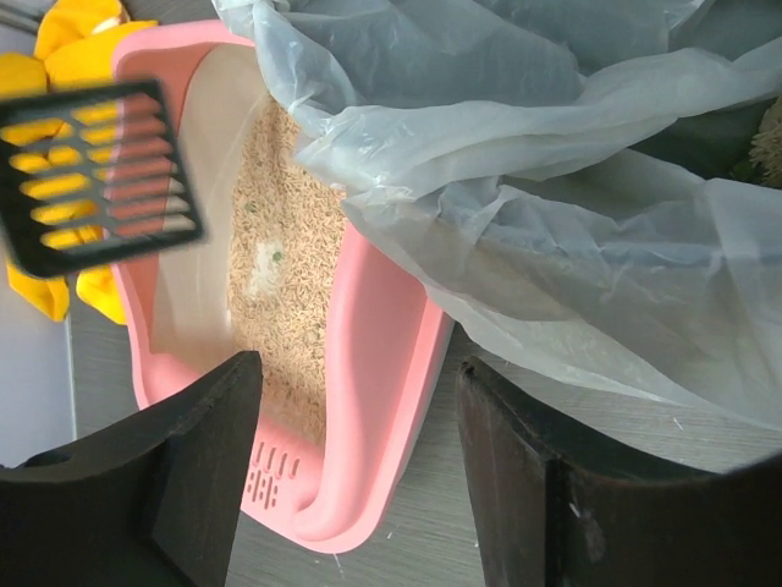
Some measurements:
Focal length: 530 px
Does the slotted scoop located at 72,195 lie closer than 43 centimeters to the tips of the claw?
yes
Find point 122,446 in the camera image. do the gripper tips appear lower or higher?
higher
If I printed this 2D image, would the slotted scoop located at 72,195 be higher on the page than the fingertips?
yes
